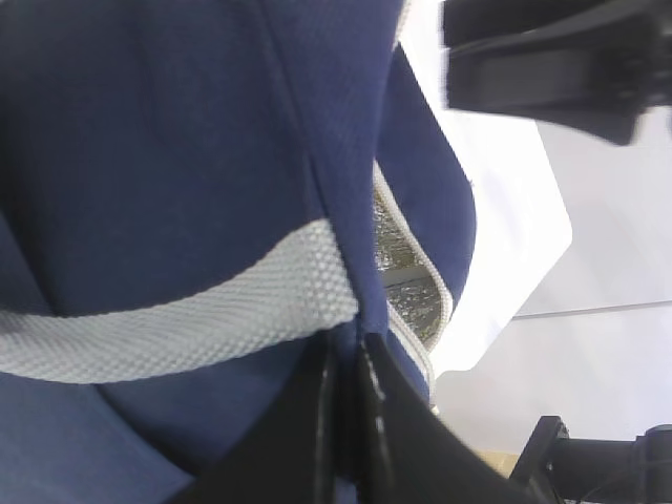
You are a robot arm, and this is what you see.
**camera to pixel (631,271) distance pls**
Approximately 646 mm

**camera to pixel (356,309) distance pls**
Approximately 107 mm

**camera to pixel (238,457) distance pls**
Approximately 71 mm

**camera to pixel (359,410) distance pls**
Approximately 96 mm

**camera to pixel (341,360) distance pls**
Approximately 103 mm

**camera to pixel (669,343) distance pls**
Approximately 648 mm

